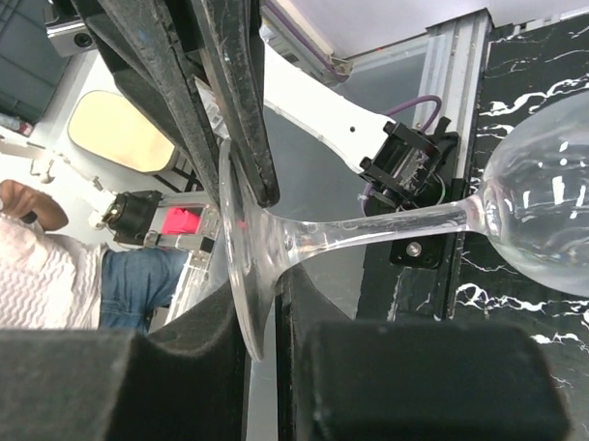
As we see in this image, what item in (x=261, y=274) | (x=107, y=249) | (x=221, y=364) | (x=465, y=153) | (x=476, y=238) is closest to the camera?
(x=221, y=364)

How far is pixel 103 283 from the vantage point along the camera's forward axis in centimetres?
106.0

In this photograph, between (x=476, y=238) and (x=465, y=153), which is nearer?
(x=476, y=238)

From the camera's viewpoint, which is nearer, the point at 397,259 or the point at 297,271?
the point at 297,271

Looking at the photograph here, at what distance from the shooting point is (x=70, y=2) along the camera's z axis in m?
0.131

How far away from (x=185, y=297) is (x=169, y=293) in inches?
11.21

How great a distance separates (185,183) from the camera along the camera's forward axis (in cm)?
213.4

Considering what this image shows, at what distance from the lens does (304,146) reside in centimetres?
74.9

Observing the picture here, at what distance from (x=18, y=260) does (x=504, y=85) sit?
1.130 metres

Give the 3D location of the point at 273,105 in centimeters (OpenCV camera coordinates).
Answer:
(-2.4, -13.0, 43.2)

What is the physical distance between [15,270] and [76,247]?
17.2 cm

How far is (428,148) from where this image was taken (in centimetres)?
41.8

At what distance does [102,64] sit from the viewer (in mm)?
2095

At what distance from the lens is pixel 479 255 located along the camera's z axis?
1.497 feet

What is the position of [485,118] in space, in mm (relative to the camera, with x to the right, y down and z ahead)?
(260, -139, 516)

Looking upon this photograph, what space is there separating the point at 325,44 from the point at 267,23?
129 millimetres

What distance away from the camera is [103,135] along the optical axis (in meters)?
1.978

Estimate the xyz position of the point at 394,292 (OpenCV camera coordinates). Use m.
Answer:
(0.133, 0.096, 0.509)

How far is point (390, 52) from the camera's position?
0.683 meters

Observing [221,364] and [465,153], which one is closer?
[221,364]

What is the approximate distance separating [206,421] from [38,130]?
2284mm

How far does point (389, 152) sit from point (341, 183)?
0.229 m

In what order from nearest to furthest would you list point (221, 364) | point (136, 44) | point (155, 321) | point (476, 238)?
1. point (221, 364)
2. point (136, 44)
3. point (476, 238)
4. point (155, 321)
